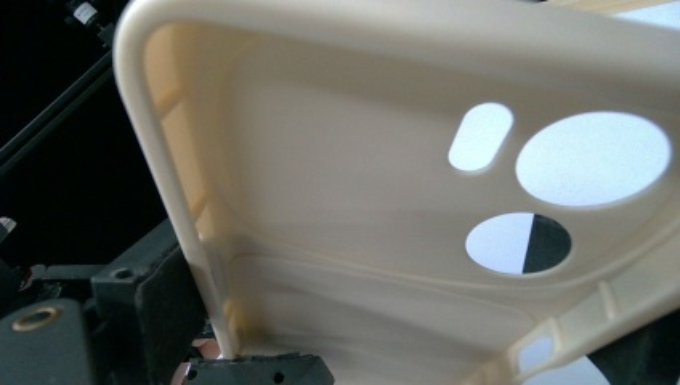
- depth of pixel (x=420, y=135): 5.8 centimetres
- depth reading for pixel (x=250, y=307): 9.4 centimetres
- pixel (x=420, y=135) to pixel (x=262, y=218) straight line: 3.8 centimetres
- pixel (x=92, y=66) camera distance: 83.9 centimetres
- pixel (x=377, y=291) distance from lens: 8.5 centimetres
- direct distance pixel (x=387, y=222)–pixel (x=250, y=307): 4.8 centimetres
